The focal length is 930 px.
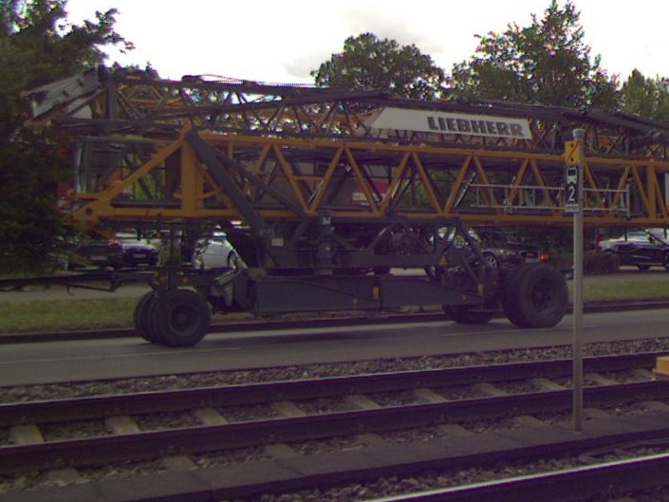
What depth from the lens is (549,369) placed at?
9.13 metres

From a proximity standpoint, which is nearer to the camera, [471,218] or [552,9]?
[471,218]

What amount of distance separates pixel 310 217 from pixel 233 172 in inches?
53.6

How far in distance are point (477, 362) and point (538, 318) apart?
701 cm

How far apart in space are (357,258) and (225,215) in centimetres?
220

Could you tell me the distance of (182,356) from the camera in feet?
35.2

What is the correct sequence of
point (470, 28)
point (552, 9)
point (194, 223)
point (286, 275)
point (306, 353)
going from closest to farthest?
point (306, 353)
point (194, 223)
point (286, 275)
point (552, 9)
point (470, 28)

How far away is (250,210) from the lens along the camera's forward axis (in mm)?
13768

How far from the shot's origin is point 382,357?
928cm

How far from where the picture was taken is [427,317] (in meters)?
16.5

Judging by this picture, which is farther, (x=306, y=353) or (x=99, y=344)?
(x=99, y=344)

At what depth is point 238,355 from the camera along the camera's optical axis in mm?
10579

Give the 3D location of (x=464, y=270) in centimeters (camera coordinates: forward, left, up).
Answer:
(1650, -233, -34)

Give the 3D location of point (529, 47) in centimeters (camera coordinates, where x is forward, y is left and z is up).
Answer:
(2762, -591, 591)

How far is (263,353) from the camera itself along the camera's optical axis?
10.8 metres

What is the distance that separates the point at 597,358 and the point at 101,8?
15.9 m

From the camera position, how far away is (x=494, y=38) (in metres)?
27.9

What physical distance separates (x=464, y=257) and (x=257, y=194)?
3532mm

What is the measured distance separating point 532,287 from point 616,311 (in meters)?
2.65

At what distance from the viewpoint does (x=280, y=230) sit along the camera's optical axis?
1485cm

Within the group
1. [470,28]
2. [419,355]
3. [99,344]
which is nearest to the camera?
[419,355]

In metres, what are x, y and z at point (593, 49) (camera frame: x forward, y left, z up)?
(29.13, -8.36, 6.23)

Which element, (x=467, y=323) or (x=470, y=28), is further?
(x=470, y=28)
